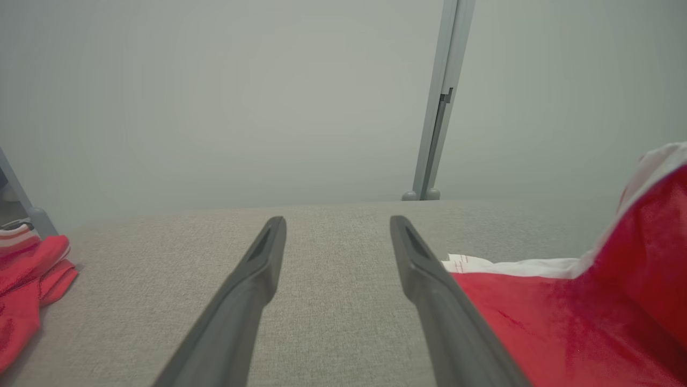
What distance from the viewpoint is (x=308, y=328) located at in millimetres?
203

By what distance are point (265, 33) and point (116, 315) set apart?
20.52 inches

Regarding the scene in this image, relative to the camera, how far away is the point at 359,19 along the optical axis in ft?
1.698

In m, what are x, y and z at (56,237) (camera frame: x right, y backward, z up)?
(-0.275, -0.238, -0.032)

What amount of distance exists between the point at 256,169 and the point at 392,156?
338 millimetres

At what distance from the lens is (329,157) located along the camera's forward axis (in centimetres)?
64.8

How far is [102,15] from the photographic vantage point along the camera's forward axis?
17.79 inches

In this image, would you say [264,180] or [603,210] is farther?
[264,180]

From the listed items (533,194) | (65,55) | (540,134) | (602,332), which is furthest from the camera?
(533,194)

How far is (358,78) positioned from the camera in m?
0.570

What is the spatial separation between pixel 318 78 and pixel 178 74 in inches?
11.02

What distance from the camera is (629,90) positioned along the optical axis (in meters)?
0.656

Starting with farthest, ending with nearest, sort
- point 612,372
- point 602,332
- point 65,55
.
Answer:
point 65,55
point 602,332
point 612,372

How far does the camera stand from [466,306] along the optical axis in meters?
0.066

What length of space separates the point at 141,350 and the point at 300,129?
50.7cm

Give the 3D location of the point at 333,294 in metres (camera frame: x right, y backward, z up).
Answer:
(-0.010, -0.232, -0.080)

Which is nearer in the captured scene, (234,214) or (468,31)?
(234,214)

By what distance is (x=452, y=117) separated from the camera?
65.1cm

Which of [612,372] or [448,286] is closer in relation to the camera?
[448,286]

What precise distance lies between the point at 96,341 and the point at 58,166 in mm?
625

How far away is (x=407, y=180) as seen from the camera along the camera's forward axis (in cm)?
71.2

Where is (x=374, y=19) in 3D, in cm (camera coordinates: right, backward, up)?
(6.0, -52.1, 36.9)

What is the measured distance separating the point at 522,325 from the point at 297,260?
20.5 centimetres
